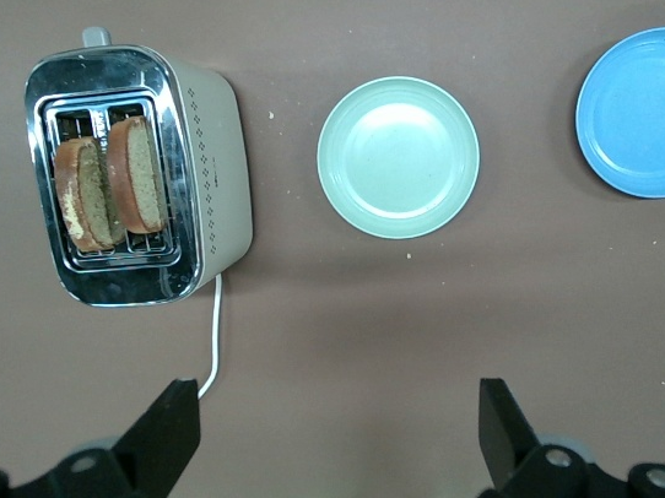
To keep clear of the toaster, should the operator jog the gripper to the left or right, as seen in the camera image?
Right.
Which side of the photo is the toaster not on, right or left?
Right.
